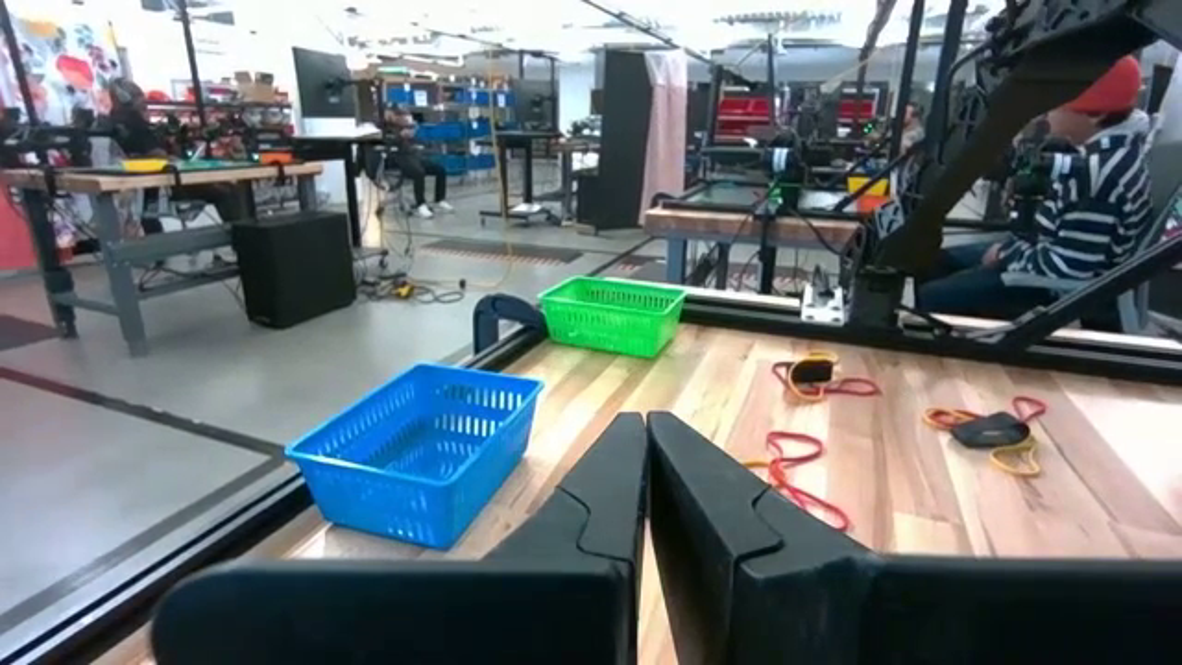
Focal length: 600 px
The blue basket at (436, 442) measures 5.1 inches across.
